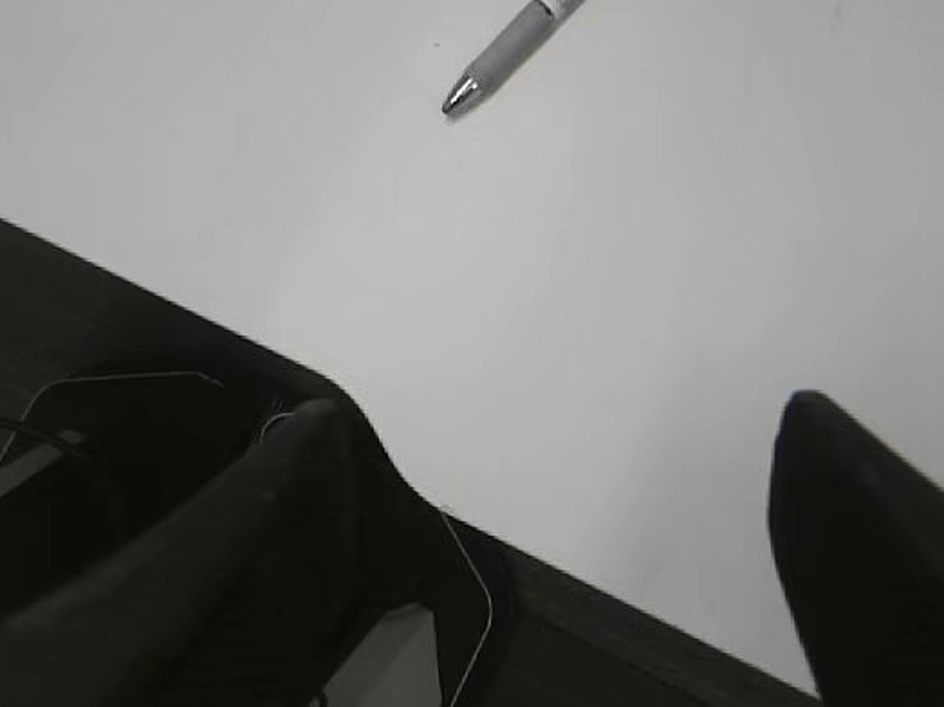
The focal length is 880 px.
With 5 inches more along my pointing direction, would I still be short of the pen at pixel (551,6)? True or false?
Answer: True
Am I supposed to move up or down in my camera frame to point at the pen at pixel (551,6)?
Answer: Looks like up.
